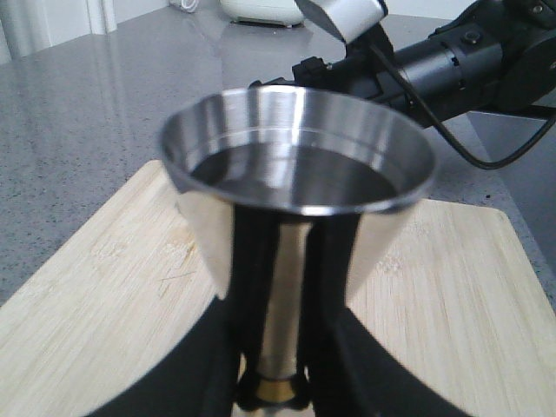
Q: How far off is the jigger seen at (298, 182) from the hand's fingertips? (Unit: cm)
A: 4.1 centimeters away.
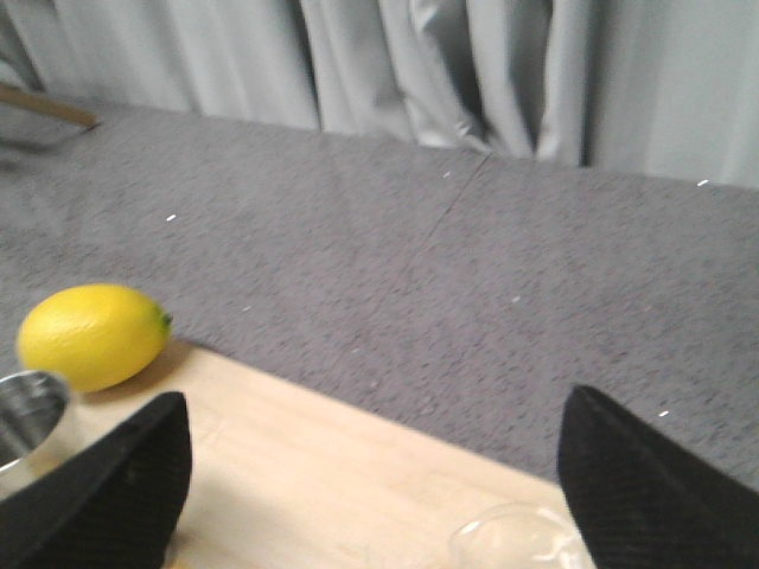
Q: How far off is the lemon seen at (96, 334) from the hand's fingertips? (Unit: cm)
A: 27.3 centimeters away.
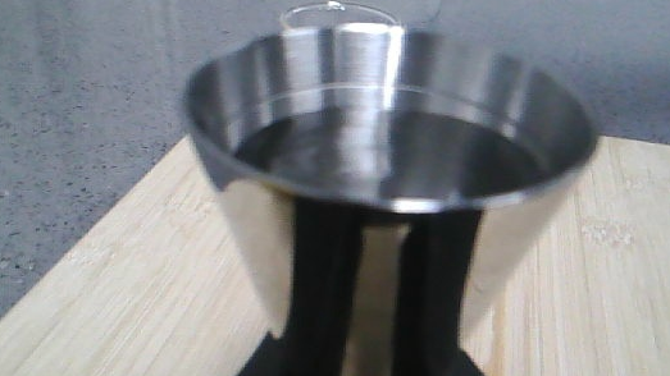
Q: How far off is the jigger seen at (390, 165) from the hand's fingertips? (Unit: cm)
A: 4.1 centimeters away.
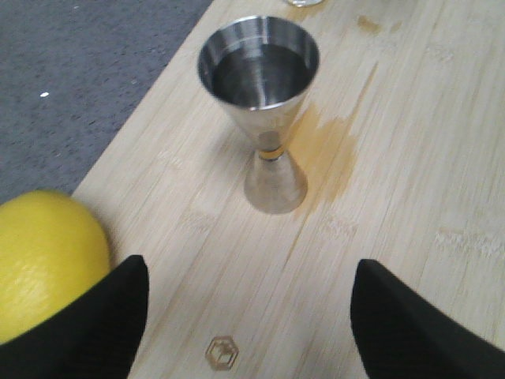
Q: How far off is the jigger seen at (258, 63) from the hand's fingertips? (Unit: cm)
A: 9.3 centimeters away.
